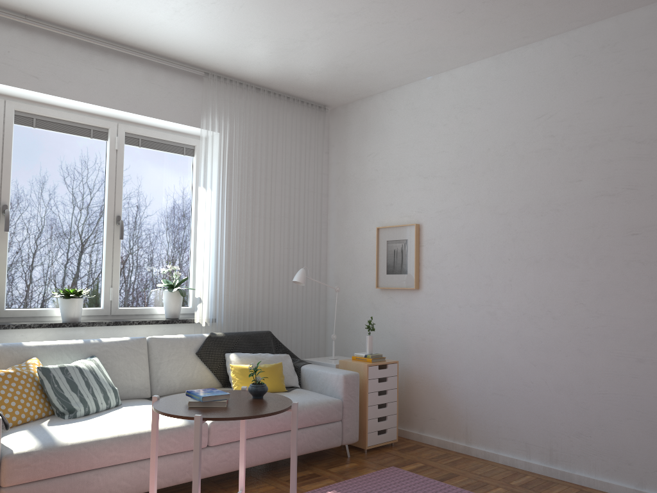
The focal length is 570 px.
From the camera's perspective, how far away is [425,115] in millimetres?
4602

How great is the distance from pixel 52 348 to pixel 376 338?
254 cm

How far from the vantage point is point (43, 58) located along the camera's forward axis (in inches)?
148

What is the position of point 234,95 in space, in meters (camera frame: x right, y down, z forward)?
(-0.77, -1.31, 4.65)

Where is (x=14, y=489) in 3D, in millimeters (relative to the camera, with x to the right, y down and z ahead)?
(-1415, 1050, 2564)

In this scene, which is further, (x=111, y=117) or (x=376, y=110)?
(x=376, y=110)

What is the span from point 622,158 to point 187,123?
3095 millimetres

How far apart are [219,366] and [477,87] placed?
280 cm

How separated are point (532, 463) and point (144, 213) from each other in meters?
3.35

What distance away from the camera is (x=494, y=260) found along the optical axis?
13.3 feet

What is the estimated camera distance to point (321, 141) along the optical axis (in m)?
5.28

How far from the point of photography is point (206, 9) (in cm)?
354

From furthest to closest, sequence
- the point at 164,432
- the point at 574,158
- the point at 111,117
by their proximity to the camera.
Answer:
the point at 111,117
the point at 574,158
the point at 164,432

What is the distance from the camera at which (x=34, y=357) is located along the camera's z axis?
10.9 ft

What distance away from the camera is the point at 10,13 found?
3.62 metres

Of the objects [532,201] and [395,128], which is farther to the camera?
[395,128]

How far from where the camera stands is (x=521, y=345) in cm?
389

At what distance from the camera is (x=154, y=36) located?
3.93m

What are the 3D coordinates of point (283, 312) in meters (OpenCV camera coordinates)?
(-0.39, 0.49, 4.96)

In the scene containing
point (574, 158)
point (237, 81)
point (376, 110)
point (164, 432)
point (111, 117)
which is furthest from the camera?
point (376, 110)

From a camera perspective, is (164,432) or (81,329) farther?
(81,329)

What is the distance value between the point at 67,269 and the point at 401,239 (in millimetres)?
2552

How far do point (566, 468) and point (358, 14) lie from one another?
3.15 metres
